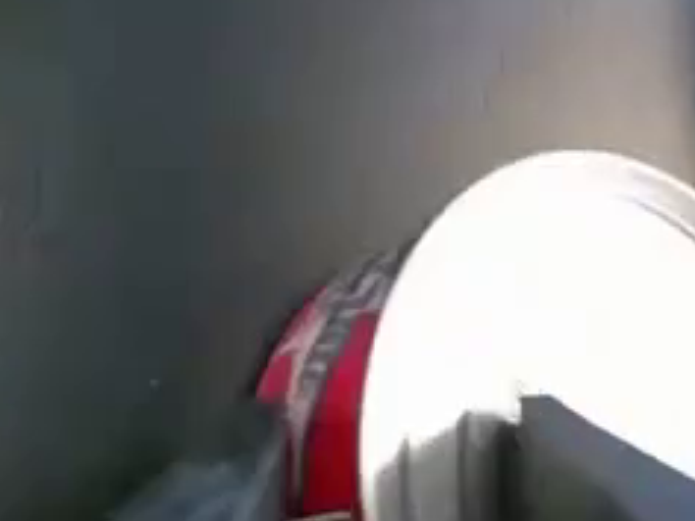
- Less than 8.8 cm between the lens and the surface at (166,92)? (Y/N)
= N.
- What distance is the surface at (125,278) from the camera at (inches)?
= 4.4
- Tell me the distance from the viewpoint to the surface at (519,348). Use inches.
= 4.1
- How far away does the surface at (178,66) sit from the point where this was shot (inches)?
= 4.8
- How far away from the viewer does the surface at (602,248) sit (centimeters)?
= 11.5
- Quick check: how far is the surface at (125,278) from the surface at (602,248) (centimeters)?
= 5.7
